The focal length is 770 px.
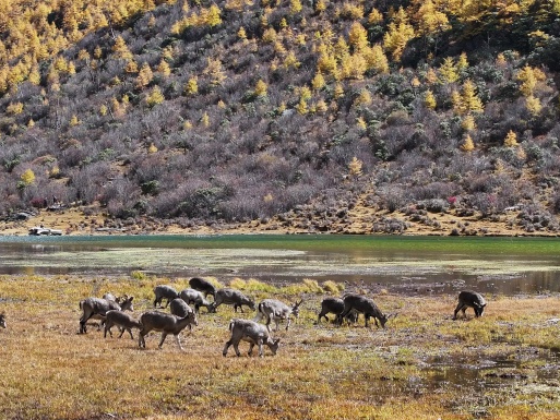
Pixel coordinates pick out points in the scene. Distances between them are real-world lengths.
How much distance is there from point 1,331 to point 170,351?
614 centimetres

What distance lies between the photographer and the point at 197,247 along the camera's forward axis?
79219mm

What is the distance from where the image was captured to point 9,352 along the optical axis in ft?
63.0

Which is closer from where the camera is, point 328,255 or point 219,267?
point 219,267

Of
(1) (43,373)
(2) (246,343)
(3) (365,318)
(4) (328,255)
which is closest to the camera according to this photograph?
(1) (43,373)

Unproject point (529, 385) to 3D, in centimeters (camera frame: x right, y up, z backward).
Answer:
(546, -384, -1690)

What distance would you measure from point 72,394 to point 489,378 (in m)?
9.31

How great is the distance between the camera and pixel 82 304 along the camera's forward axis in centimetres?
2388

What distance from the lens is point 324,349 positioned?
2117 centimetres

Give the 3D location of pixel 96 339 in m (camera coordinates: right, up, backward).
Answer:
(-5.31, -3.76, -21.99)

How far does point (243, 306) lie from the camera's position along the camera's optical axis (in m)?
32.8

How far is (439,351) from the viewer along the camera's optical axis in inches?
830

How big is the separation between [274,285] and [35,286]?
489 inches

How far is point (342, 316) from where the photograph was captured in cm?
2701

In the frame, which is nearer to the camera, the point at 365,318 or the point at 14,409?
the point at 14,409

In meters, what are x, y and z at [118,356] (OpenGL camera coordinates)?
(-4.07, -3.69, -19.19)

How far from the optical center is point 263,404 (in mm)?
14872

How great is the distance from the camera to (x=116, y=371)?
17273 millimetres

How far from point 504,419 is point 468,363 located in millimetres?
5504

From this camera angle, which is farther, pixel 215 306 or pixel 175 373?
pixel 215 306

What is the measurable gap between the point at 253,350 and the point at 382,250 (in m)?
52.5

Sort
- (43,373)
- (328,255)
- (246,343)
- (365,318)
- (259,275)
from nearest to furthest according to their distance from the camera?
(43,373) < (246,343) < (365,318) < (259,275) < (328,255)

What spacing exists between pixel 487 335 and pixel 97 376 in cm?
1258
